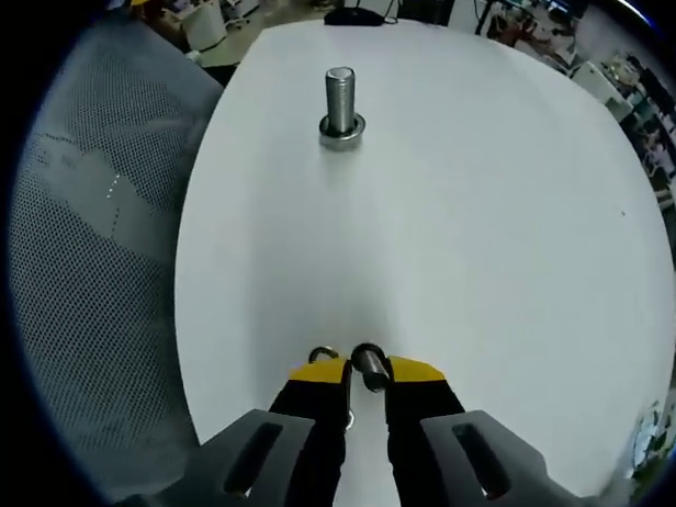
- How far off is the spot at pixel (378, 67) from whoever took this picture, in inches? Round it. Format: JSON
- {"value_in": 9}
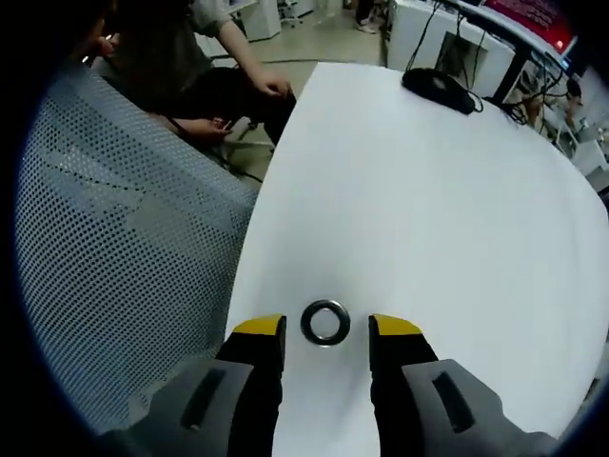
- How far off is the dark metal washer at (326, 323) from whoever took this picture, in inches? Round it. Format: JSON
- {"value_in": 6}
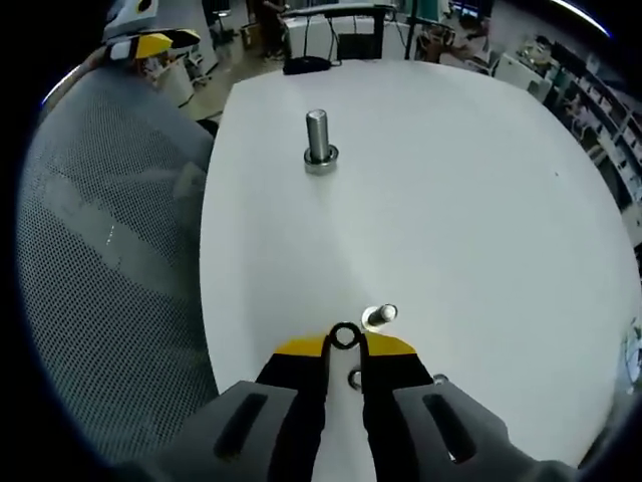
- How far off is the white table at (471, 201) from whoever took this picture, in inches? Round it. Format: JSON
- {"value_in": 8}
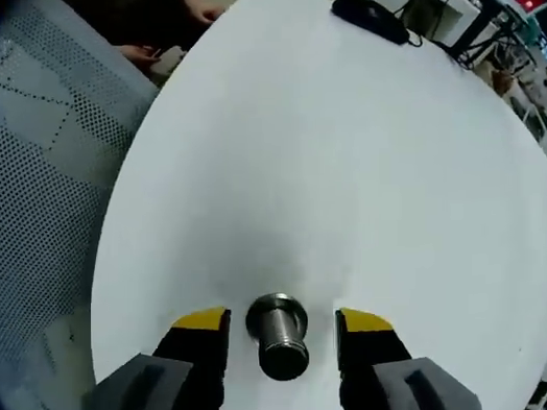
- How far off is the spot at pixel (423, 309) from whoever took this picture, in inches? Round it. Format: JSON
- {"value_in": 5}
